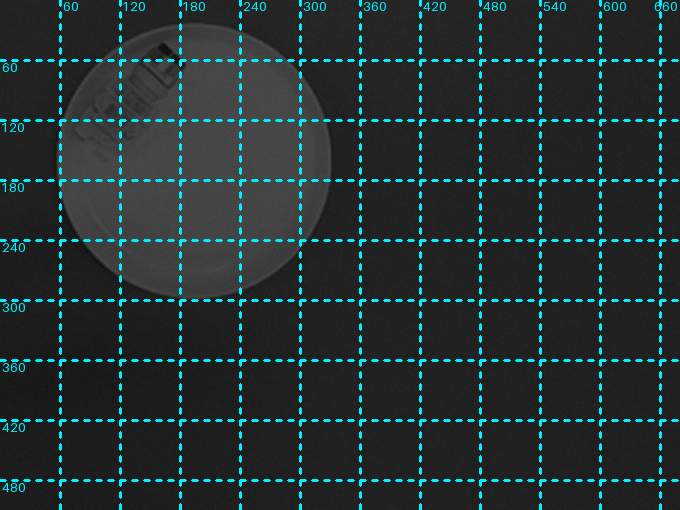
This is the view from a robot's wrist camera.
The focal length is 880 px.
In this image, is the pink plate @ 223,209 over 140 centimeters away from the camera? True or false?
False
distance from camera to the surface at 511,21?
About 61.4 centimeters
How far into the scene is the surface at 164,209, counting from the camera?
About 59.3 centimeters
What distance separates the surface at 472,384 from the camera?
About 65.1 centimeters
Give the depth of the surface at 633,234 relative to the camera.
About 65.0 centimeters
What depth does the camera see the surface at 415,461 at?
About 65.4 centimeters
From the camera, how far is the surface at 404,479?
About 65.5 centimeters
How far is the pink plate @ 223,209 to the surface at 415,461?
About 23.0 centimeters
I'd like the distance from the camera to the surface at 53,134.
About 57.8 centimeters
